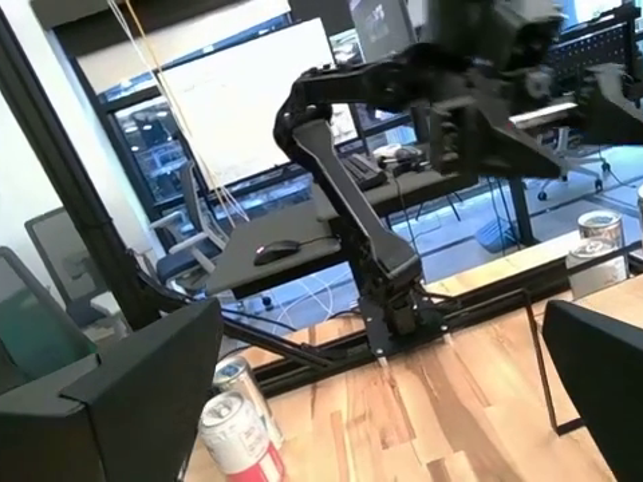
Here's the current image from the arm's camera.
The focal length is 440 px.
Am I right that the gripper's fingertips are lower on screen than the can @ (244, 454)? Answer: No.
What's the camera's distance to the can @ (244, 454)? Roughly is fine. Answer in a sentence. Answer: The distance from the camera to the can @ (244, 454) is 478 mm.
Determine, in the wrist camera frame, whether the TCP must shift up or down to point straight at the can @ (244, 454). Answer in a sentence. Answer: Pointing the TCP at the can @ (244, 454) means moving it in the image down.
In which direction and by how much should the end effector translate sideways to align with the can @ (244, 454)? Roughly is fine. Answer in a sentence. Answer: The left/right gap between the gripper fingers and the can @ (244, 454) measures 131 mm to the left.
